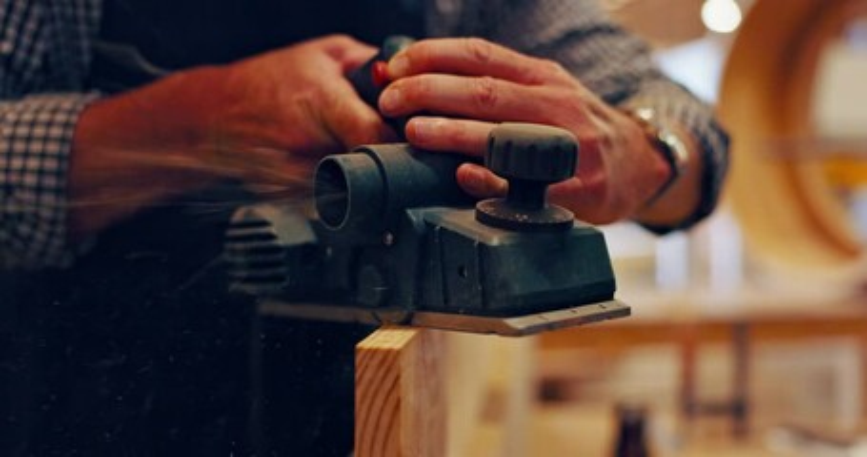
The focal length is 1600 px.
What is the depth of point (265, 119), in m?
1.12
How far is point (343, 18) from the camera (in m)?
1.25
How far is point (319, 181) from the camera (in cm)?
102.0
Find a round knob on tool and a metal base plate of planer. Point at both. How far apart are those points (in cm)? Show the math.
Round knob on tool: at (528, 176), depth ≈ 97.2 cm
Metal base plate of planer: at (450, 318), depth ≈ 100.1 cm
Difference across the image ≈ 10.0 cm
Depth difference = 100.1 − 97.2 = 2.9 cm
Straight-line distance = √(difference across the image² + depth difference²) = √(10.0² + 2.9²) = 10.4 cm
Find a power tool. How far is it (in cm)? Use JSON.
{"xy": [431, 240], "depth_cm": 100.4}
